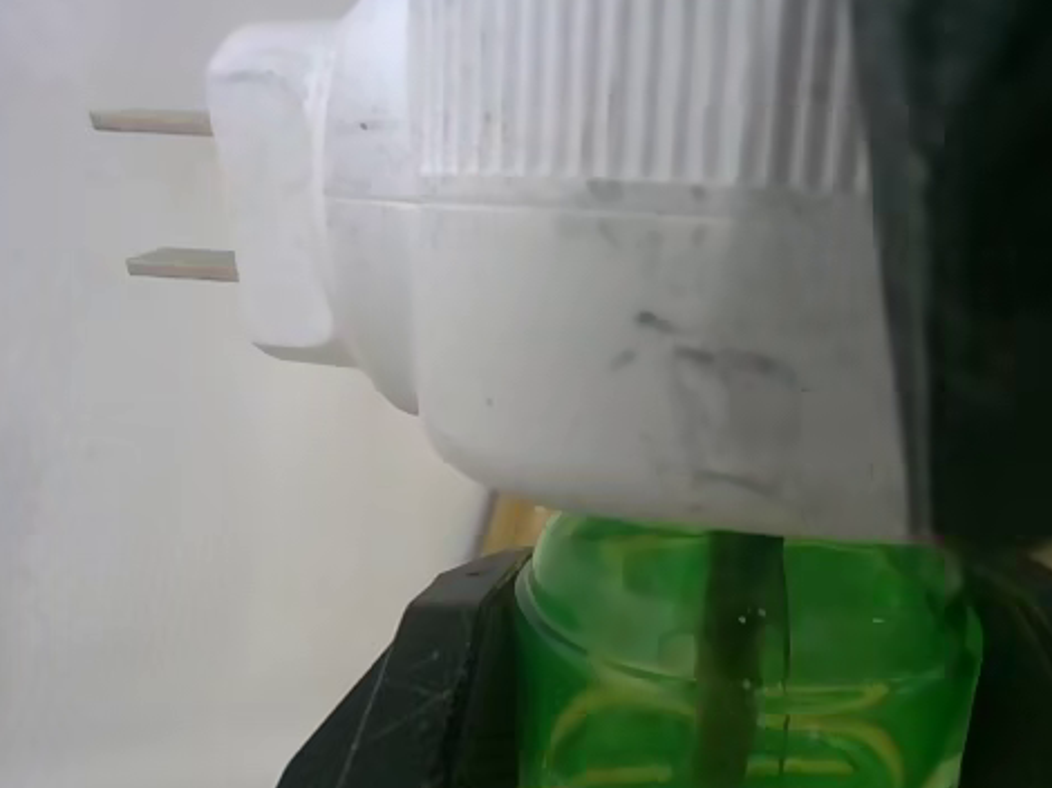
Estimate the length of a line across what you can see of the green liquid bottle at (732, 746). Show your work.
Actual size ≈ 3.8 cm
Endpoints: (523, 728), (959, 767)
Apparent size = √((959 − 523)² + (767 − 728)²) = 438 px
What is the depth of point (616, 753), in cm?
7.3
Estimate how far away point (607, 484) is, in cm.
5.4
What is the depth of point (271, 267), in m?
0.064
